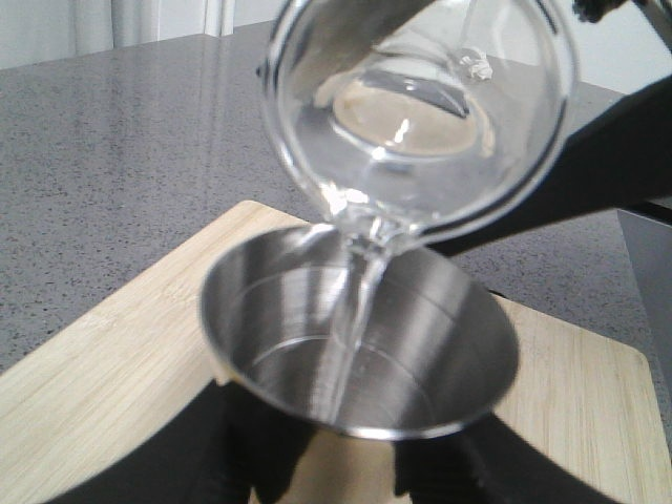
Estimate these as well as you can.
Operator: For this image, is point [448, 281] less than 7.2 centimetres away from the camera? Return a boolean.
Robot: False
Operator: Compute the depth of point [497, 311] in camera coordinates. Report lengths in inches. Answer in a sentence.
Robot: The z-distance from the camera to point [497, 311] is 3.4 inches.
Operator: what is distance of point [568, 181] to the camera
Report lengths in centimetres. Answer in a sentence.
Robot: Point [568, 181] is at a depth of 9.7 centimetres.
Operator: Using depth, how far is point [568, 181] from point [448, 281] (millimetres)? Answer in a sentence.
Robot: The vector from point [568, 181] to point [448, 281] has a length of 29 millimetres.
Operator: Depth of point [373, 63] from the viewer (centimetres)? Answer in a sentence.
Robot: Point [373, 63] has a depth from the camera of 8.8 centimetres.
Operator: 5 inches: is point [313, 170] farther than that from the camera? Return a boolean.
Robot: False
